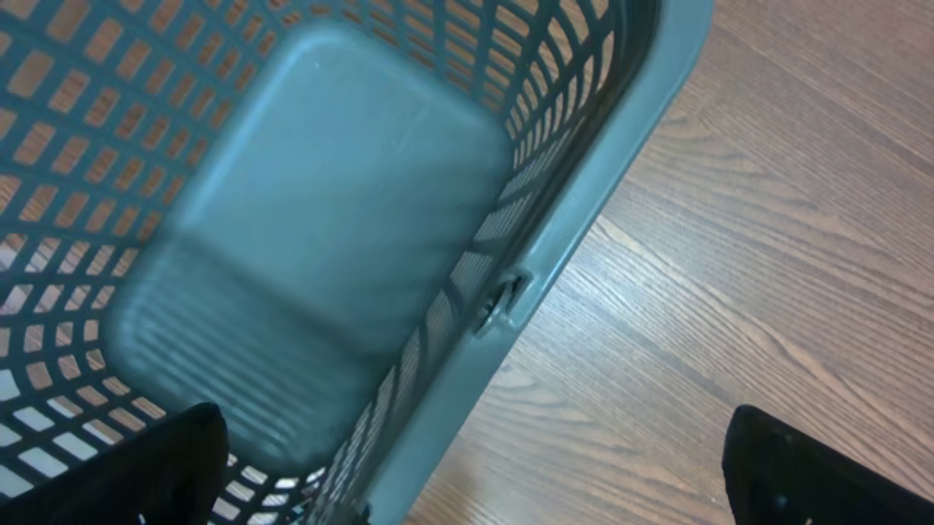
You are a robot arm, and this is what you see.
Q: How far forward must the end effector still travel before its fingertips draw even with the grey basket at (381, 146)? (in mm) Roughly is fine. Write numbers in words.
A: three hundred fifty millimetres
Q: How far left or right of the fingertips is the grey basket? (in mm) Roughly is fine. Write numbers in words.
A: seventy-eight millimetres left
